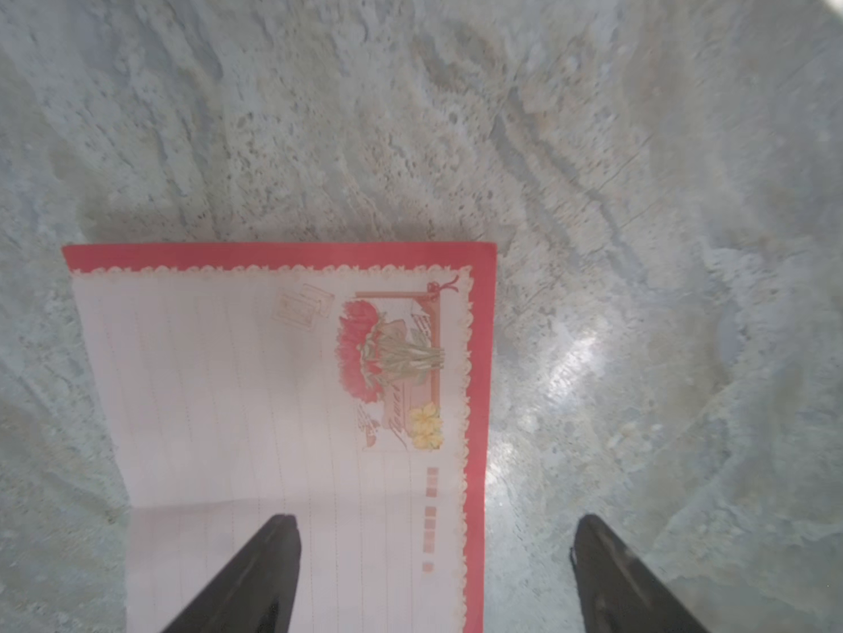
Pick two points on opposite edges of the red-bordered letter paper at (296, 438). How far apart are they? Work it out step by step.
True size: about 12.9 cm
Edges: (111, 438), (487, 438)
Size in pixels = 487 - 111 = 376 px
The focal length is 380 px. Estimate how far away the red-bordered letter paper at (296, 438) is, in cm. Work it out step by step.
Distance from the camera = focal length * true size / size in pixels = 380 * 12.9 / 376 = 13.0 cm
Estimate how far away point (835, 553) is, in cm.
14.6
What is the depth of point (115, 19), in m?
0.107
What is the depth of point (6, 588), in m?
0.143
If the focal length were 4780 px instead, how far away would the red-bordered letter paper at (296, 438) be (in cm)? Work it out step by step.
Distance from the camera = focal length * true size / size in pixels = 4780 * 12.9 / 376 = 164.0 cm
